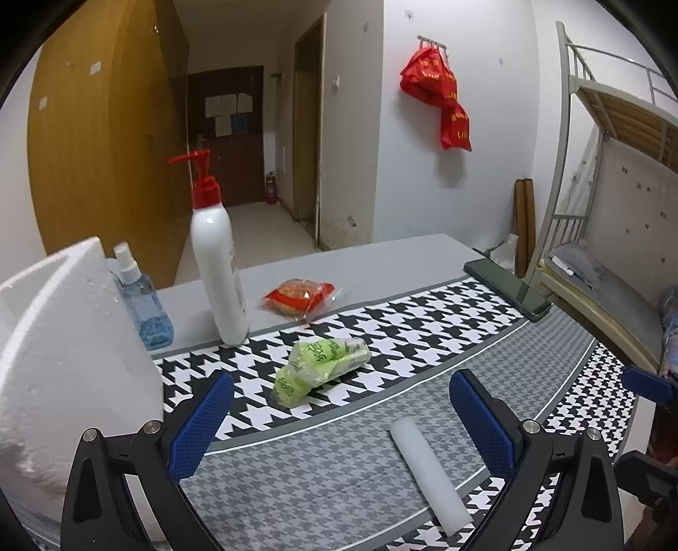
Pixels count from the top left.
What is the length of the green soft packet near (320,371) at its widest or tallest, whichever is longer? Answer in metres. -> 0.087 metres
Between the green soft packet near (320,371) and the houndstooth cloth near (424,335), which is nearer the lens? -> the green soft packet
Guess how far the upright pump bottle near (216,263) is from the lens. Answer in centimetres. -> 21.4 centimetres
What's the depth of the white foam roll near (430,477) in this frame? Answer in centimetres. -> 15.0 centimetres
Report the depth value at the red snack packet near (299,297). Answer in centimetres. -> 30.9 centimetres
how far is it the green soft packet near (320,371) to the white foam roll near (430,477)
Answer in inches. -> 4.9 inches
